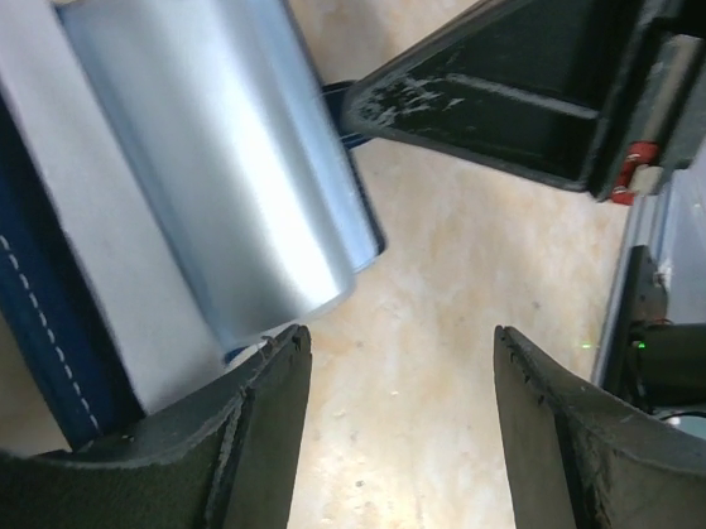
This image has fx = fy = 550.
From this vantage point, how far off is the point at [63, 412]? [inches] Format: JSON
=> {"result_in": 3.7}
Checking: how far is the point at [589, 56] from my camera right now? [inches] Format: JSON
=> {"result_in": 6.2}
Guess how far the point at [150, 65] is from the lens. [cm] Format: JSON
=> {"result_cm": 13.8}
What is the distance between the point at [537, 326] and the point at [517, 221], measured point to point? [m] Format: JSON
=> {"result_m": 0.061}
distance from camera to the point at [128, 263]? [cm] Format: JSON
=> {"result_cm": 11.7}
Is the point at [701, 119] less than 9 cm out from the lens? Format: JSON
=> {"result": false}
